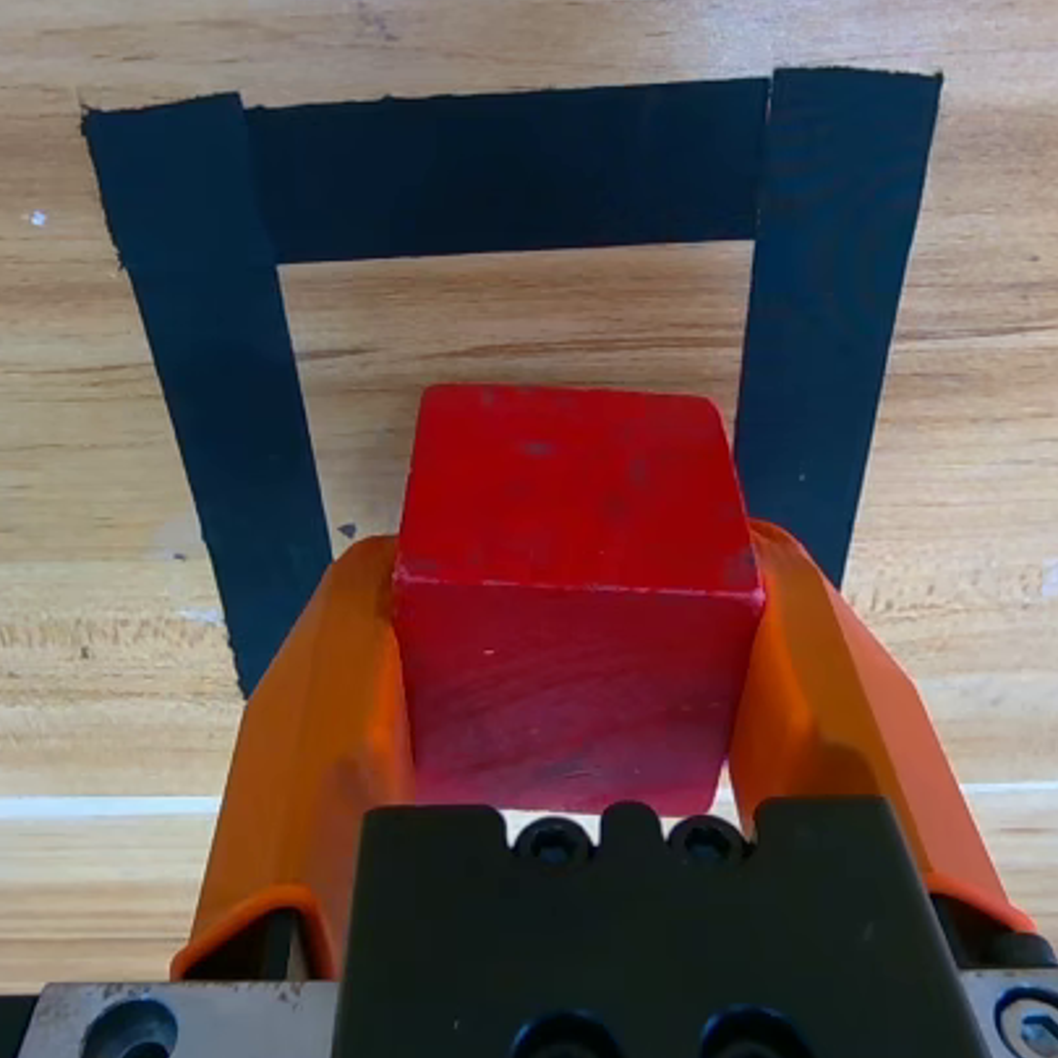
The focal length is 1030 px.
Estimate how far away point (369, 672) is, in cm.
11.3
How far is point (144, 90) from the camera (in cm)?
12.2
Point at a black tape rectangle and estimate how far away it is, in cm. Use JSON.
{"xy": [589, 168], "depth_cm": 12.6}
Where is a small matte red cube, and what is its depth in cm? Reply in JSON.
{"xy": [578, 578], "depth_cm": 11.5}
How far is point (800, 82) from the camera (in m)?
0.120
